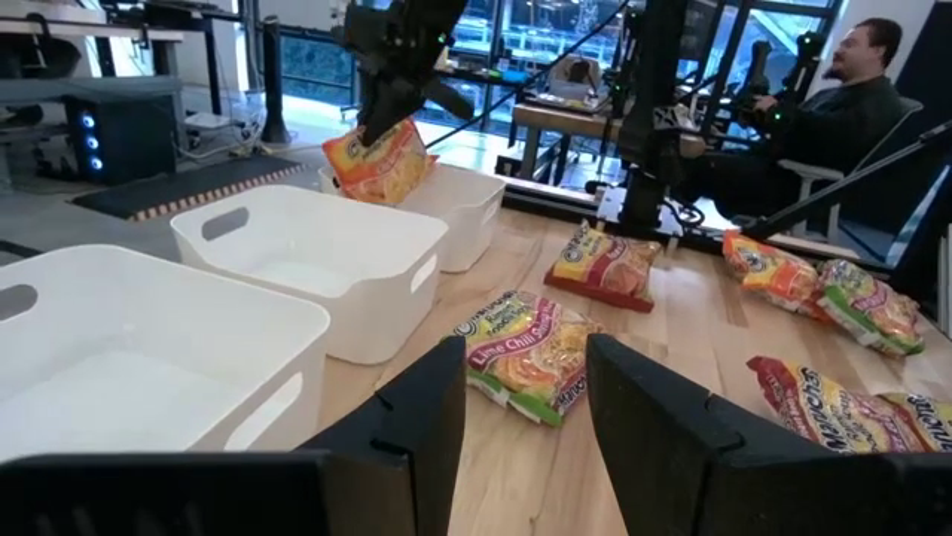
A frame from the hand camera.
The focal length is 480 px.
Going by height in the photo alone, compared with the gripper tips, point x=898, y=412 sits lower.
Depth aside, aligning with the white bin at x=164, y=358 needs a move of 23.5 centimetres left and 11.6 centimetres down.
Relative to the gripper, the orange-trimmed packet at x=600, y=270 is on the right.
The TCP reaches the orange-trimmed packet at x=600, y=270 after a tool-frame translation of 11.7 centimetres right, 11.9 centimetres down and 39.3 centimetres forward.
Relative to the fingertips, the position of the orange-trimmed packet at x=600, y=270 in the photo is higher.
